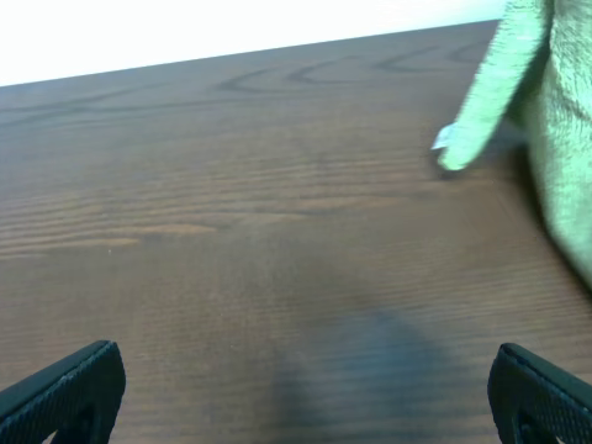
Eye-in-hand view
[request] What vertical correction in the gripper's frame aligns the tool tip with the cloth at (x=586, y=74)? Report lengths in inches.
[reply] The gripper should go 1.9 inches up.
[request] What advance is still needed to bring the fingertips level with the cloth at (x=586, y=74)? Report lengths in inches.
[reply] Close to 6.8 inches.
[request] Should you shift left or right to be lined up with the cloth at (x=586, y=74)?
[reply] I'm going with right.
